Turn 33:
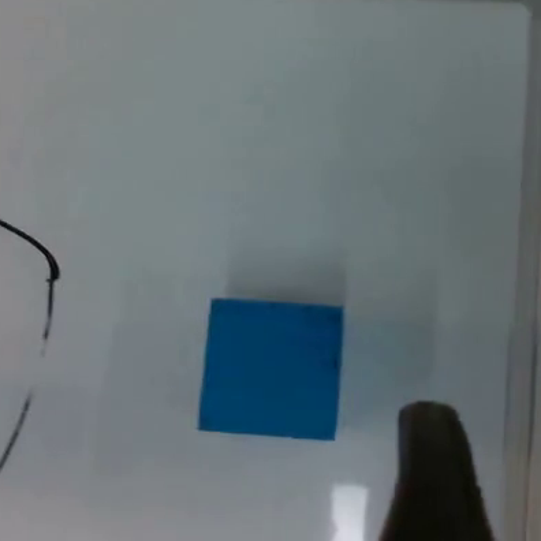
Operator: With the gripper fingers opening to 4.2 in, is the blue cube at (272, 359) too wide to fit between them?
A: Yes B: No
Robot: B
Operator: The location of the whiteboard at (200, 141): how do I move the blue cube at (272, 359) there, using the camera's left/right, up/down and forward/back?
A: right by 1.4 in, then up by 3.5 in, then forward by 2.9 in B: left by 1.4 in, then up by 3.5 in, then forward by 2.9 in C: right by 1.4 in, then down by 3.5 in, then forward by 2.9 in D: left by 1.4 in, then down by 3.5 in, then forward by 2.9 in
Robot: B
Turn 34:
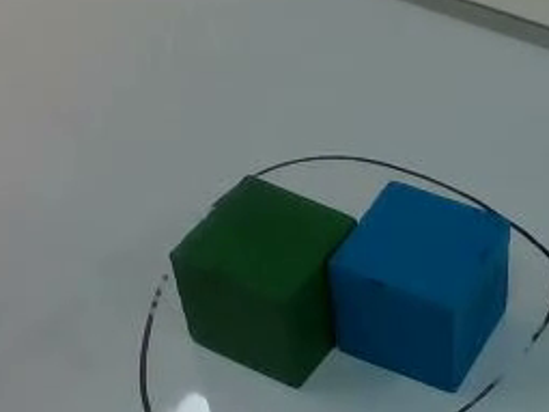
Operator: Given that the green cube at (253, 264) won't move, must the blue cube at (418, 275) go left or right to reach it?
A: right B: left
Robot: B
